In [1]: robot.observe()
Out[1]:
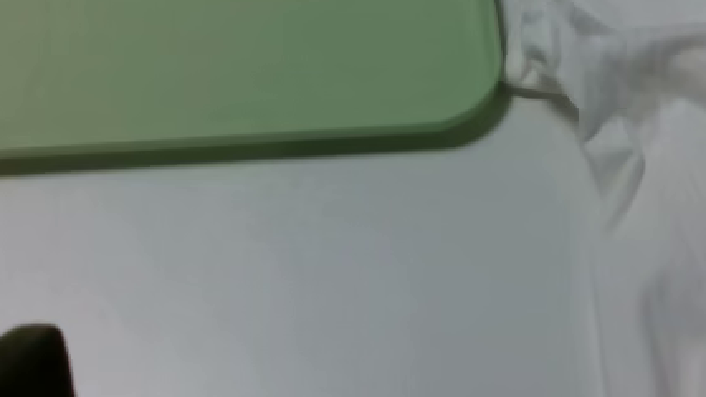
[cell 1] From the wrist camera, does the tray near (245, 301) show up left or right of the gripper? left
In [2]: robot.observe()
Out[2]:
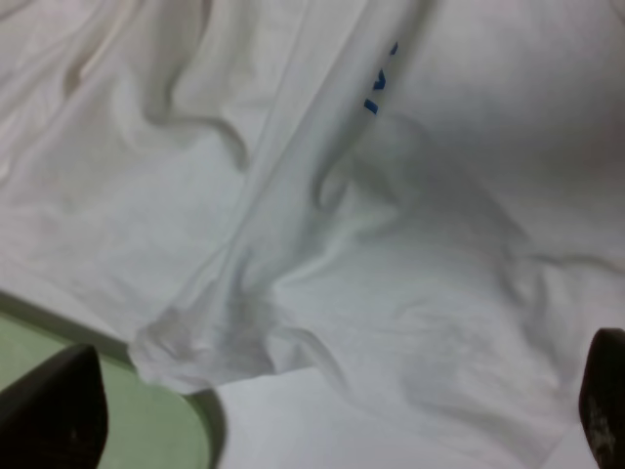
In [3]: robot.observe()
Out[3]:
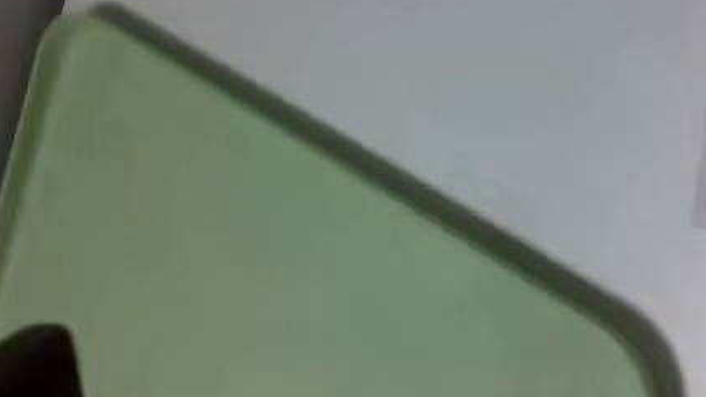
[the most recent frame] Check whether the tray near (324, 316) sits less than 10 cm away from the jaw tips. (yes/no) No.
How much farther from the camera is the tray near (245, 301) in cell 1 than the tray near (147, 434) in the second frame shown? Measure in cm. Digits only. 8.3
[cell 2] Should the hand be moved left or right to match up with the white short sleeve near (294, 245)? left
